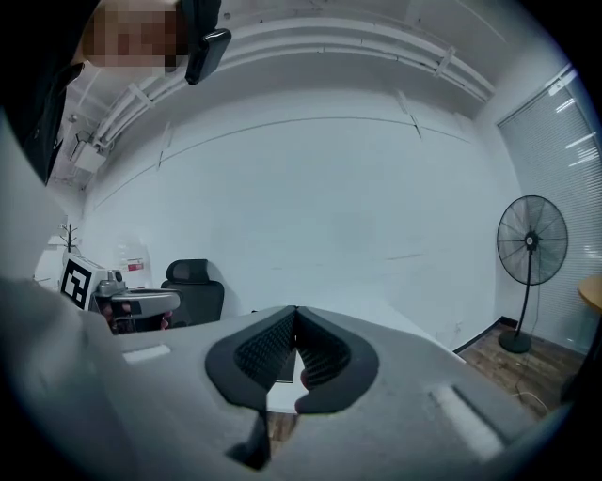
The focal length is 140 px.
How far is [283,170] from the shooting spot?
0.903 metres

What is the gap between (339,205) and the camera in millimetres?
859

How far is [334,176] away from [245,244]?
735 millimetres

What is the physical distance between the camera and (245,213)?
0.907 meters

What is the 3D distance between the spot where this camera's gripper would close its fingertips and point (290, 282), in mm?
781

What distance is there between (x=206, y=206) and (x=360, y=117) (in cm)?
138.8

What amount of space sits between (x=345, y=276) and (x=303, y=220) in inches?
17.06

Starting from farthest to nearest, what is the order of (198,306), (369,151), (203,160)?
(203,160)
(369,151)
(198,306)

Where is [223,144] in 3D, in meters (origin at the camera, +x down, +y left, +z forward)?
(-0.771, 0.607, 0.965)

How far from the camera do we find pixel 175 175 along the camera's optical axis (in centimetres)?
99.6

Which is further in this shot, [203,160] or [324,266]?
[203,160]

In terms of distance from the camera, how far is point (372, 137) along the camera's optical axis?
34.15 inches

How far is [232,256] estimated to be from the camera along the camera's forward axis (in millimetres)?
898

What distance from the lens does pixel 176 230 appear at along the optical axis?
95.6 centimetres

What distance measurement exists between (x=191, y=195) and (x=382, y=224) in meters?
1.415

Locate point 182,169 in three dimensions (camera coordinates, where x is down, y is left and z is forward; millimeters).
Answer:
(-611, 1017, 990)

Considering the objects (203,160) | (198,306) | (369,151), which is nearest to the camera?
(198,306)

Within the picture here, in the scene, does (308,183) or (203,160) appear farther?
(203,160)

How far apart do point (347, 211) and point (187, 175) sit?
1.308 m

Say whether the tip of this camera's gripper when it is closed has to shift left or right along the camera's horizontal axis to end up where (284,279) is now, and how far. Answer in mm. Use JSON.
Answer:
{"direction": "left", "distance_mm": 74}

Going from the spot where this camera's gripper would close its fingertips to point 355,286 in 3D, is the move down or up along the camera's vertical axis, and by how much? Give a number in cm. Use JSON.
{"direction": "down", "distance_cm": 24.2}

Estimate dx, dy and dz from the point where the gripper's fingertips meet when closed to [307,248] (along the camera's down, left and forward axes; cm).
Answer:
(0.9, -6.4, 75.3)

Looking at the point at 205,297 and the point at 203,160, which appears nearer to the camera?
the point at 205,297

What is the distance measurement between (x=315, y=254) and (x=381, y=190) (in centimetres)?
61.0

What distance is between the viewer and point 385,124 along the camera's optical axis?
866 millimetres

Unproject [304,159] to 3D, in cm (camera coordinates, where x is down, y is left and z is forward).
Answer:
(-53.9, -4.5, 89.7)

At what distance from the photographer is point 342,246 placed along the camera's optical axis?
0.842m
